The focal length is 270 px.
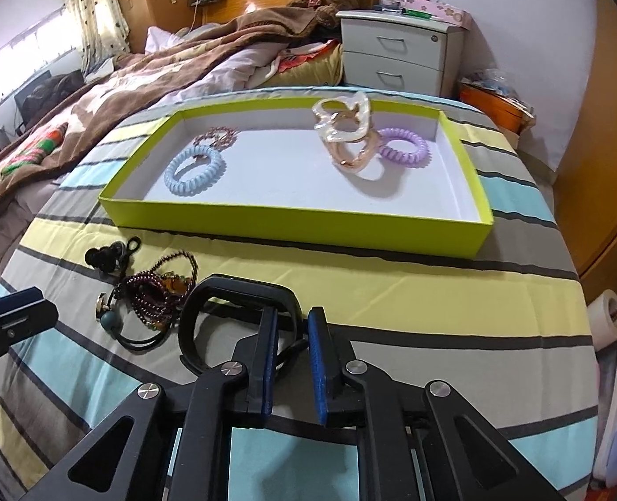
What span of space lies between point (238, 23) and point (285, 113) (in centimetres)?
114.0

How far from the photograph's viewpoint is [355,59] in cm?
81.7

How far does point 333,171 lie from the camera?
0.21 m

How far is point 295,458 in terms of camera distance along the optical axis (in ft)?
0.32

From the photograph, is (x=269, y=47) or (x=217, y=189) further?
(x=269, y=47)

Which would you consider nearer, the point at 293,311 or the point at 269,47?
the point at 293,311

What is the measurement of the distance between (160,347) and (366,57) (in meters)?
1.04

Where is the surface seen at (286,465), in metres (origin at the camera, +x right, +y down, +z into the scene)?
(-0.008, 0.098, 0.094)

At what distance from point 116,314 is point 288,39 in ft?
3.41

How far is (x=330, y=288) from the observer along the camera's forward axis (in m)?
0.15

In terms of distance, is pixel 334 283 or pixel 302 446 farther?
pixel 334 283

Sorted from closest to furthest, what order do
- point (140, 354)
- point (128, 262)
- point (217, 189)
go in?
point (140, 354)
point (128, 262)
point (217, 189)

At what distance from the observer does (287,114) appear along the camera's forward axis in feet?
0.81

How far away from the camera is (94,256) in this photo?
14.5 cm

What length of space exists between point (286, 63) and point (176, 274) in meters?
0.90

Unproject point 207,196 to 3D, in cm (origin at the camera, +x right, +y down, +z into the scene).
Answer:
(-7.9, -4.2, 19.8)

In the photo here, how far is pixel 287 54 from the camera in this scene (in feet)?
2.58

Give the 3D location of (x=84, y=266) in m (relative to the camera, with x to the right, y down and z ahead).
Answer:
(-0.184, 0.014, 0.169)

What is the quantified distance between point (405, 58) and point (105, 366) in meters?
1.03

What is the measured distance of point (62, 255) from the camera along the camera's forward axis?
0.18 meters

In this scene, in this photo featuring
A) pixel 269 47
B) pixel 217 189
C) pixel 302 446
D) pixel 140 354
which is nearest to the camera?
pixel 302 446

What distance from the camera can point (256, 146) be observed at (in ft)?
0.78

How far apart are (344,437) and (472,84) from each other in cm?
126.6
